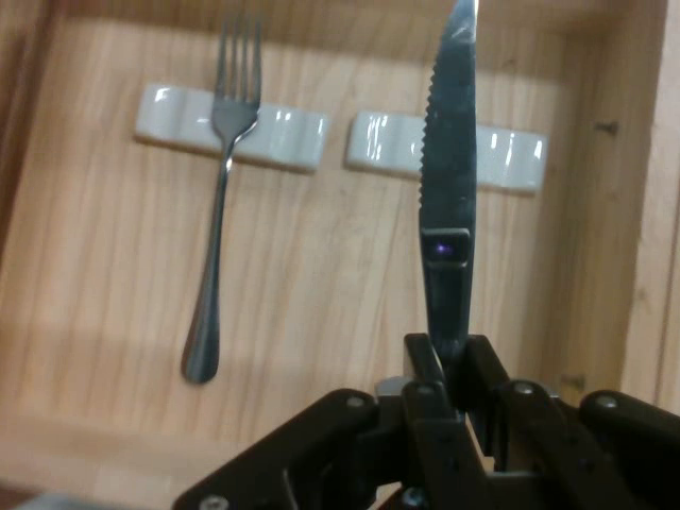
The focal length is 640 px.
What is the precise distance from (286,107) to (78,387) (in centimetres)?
20.3

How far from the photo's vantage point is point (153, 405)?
0.370 metres

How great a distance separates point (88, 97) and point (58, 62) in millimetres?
29

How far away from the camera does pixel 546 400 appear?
0.429 ft

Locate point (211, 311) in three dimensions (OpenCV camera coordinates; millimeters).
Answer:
(-75, 34, 374)

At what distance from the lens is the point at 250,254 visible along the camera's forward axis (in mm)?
379

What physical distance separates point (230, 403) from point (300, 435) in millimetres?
261

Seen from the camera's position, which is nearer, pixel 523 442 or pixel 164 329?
pixel 523 442

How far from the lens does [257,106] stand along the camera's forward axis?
386 millimetres

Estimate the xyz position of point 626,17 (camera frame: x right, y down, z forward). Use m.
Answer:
(0.158, -0.131, 0.359)

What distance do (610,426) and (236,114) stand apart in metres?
0.304

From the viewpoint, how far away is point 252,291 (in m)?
0.377

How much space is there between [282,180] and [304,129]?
3.3 cm

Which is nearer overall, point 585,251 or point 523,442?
point 523,442

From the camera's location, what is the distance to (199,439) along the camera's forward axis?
0.366 meters

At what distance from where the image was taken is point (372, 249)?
37.7 centimetres

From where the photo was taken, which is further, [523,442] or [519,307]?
[519,307]

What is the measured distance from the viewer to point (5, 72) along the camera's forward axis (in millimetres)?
363

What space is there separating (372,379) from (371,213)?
0.319ft

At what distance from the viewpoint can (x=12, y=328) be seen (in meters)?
0.376

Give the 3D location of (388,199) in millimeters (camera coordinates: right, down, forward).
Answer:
(28, -33, 380)
